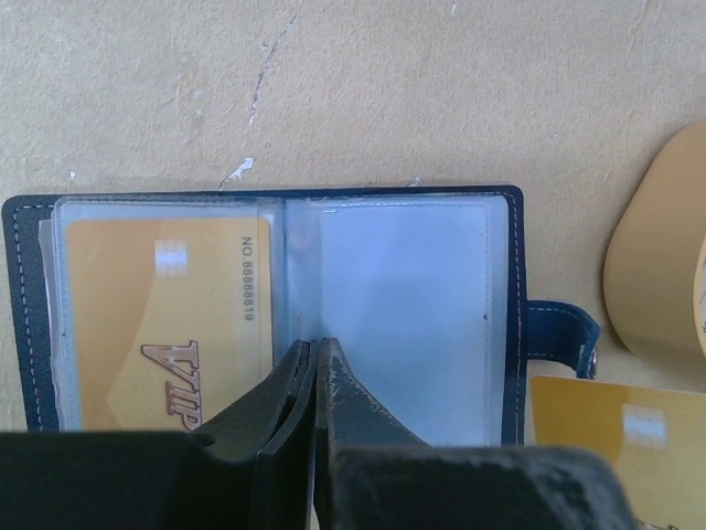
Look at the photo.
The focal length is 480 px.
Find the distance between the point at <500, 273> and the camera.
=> About 15.4cm.
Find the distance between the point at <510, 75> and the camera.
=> About 16.3cm.
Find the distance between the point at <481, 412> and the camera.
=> About 15.4cm.
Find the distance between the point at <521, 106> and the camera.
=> About 16.5cm.
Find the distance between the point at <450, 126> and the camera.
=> About 16.0cm.
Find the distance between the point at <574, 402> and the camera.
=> About 12.2cm.
